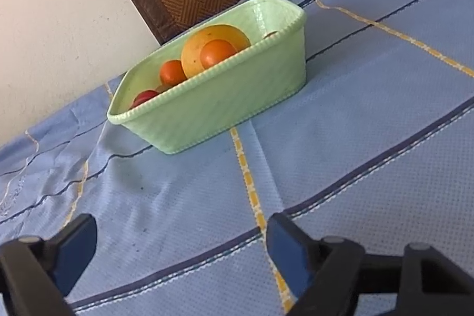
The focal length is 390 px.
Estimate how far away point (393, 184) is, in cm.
16.7
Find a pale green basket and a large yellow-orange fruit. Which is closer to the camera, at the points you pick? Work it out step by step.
Pale green basket: pixel (215, 107), depth ≈ 28.4 cm
Large yellow-orange fruit: pixel (193, 52), depth ≈ 32.5 cm
Comparison: 28.4 < 32.5
Closer to the camera: pale green basket
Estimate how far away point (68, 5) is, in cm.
54.7
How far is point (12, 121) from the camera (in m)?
0.629
